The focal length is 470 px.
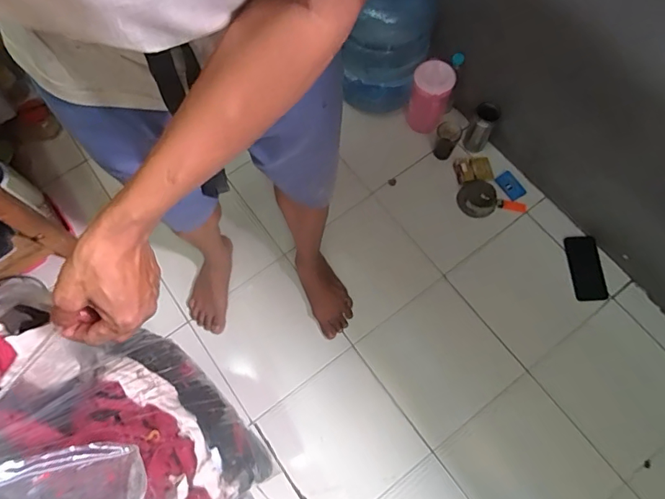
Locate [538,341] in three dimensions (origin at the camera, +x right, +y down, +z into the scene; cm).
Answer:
(47.9, 21.3, 109.5)

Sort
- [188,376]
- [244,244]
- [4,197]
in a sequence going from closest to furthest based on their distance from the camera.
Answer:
1. [188,376]
2. [4,197]
3. [244,244]

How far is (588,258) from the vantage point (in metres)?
1.146

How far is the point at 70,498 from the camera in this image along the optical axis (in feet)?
1.479

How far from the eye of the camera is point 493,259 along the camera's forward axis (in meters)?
1.176

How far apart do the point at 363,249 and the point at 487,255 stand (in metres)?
0.314

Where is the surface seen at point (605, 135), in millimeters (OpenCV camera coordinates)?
(575, -240, 983)

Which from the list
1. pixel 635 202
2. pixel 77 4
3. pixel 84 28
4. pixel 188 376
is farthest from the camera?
pixel 635 202

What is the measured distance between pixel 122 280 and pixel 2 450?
0.674 feet

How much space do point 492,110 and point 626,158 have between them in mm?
330

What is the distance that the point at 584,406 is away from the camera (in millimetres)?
1042

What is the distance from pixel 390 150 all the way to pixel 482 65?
309 millimetres

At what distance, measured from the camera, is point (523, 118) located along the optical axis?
1129 millimetres

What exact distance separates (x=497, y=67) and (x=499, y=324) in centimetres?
61.8

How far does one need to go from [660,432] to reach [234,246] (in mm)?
1054

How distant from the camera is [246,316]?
1161mm

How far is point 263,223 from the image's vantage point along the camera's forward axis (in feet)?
4.002

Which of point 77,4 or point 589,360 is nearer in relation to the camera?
point 77,4

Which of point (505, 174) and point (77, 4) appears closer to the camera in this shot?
point (77, 4)

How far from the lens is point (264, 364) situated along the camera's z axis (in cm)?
111.4

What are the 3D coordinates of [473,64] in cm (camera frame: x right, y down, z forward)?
(35.7, -46.9, 117.5)

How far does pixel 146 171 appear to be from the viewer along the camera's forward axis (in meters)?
0.348

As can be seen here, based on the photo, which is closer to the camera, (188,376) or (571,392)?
(188,376)
